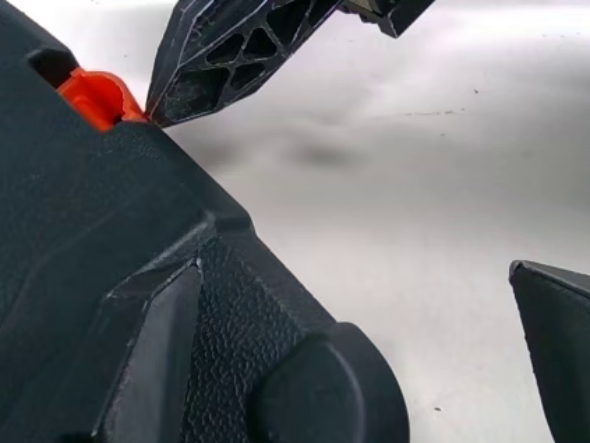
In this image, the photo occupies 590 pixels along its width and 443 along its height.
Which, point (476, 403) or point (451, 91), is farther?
point (451, 91)

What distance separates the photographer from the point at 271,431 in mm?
87

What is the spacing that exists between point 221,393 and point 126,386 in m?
0.030

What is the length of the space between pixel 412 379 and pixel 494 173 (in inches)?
3.18

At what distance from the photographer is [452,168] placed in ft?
0.605

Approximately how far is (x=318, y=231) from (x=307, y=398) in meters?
0.082

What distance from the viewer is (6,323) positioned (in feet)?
0.344

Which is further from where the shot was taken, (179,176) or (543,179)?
(543,179)

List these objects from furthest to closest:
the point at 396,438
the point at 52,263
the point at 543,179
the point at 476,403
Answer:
the point at 543,179, the point at 476,403, the point at 52,263, the point at 396,438

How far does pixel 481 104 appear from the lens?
0.667ft

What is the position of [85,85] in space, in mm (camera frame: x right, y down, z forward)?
(-55, -35, 147)

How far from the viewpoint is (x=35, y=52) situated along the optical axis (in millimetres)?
150

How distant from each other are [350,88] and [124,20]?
0.094 metres

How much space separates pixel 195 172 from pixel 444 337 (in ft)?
0.259

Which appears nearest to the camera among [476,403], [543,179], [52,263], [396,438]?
[396,438]

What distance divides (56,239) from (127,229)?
0.049ft

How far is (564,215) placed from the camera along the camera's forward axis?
17.3cm

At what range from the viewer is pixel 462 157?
0.187 m

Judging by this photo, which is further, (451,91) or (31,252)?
(451,91)

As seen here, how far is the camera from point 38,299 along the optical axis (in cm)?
10.7

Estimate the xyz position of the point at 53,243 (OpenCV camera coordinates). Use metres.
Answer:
(-0.050, 0.005, 0.115)

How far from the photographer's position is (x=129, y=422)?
66 millimetres

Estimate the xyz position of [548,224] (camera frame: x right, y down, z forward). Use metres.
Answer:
(0.080, 0.001, 0.171)
